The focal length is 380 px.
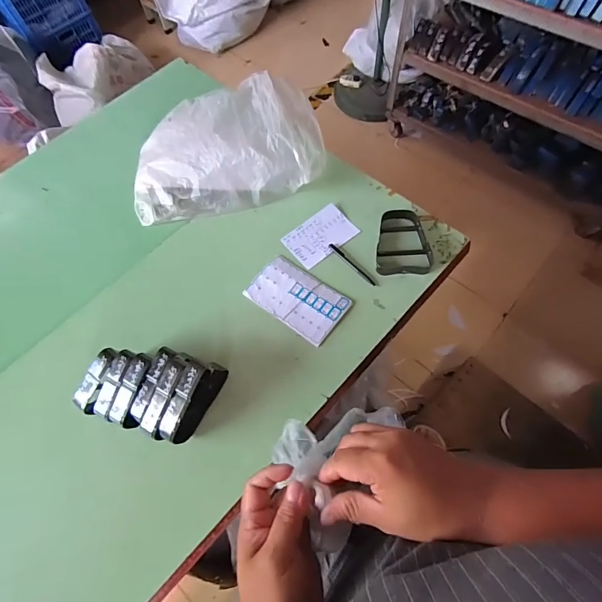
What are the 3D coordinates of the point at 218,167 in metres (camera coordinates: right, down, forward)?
(-0.181, -0.295, 0.831)

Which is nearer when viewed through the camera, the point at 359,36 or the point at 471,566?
the point at 471,566

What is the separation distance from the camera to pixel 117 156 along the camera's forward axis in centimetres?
117.6

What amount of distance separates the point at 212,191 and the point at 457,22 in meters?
1.412

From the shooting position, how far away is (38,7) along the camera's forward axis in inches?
70.98

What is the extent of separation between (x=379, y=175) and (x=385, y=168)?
0.153ft

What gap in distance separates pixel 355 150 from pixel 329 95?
0.338 meters

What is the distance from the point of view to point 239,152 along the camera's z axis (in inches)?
31.94

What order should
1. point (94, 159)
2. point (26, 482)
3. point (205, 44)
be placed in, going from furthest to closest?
1. point (205, 44)
2. point (94, 159)
3. point (26, 482)

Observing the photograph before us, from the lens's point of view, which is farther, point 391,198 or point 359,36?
point 359,36

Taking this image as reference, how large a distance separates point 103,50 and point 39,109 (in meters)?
0.473

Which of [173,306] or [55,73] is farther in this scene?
[55,73]

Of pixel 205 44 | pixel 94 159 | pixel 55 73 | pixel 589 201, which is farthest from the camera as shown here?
pixel 205 44

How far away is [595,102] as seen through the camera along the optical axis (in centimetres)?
129.5

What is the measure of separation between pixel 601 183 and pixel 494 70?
1.926ft

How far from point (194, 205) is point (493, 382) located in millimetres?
1105

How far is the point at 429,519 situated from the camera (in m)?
0.273

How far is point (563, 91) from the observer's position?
1.324 m

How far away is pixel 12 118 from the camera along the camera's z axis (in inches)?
73.25

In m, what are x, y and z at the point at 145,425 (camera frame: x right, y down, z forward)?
(-0.263, 0.211, 0.636)

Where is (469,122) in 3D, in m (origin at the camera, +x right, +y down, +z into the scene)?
(0.734, -0.774, 1.636)

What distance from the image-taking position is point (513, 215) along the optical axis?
1.810 meters

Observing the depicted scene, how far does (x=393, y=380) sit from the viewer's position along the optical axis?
1409 mm
